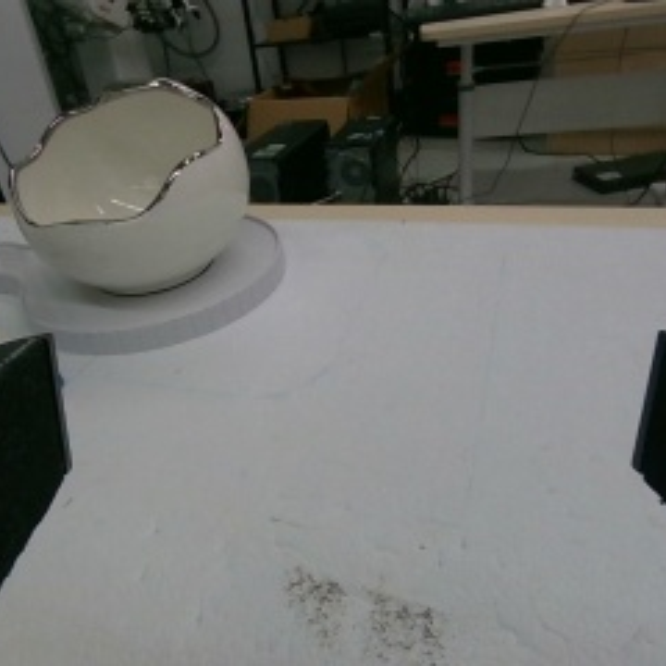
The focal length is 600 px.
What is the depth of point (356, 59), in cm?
298.8
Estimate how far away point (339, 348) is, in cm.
30.1
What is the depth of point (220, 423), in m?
0.266
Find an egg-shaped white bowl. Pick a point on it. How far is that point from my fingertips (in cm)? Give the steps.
Where the fingertips would meet: pixel (333, 378), depth ≈ 11.2 cm
Egg-shaped white bowl: pixel (129, 181), depth ≈ 39.1 cm
Forward = object depth - fingertip depth = 39.1 - 11.2 = 27.9 cm
Right of the fingertips ≈ -11.0 cm
Down from the fingertips ≈ -10.7 cm
Straight-line distance = sqrt(forward^2 + right^2 + down^2) = sqrt(27.9^2 + (-11.0)^2 + (-10.7)^2) = 31.8 cm
